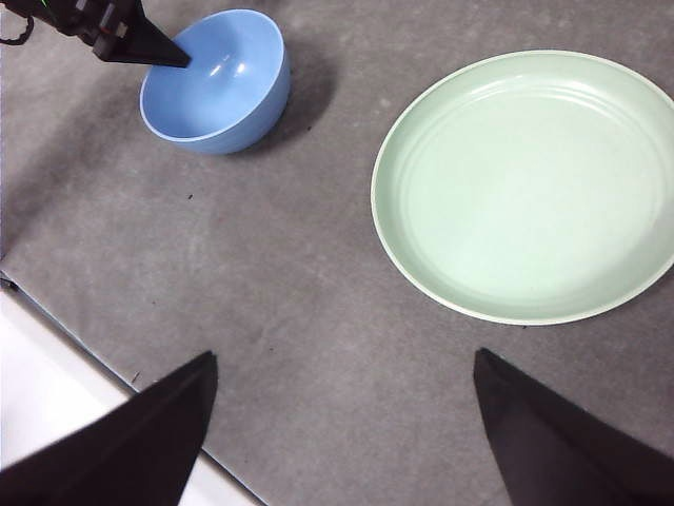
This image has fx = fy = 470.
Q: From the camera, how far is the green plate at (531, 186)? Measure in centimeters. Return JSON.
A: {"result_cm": 32.8}
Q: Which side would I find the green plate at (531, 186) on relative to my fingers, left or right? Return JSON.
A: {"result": "right"}
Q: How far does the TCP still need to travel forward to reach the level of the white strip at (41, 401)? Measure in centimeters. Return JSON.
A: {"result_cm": 21.5}
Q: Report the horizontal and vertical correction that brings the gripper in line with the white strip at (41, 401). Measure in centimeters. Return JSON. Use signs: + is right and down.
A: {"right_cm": -24.9, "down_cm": 18.3}
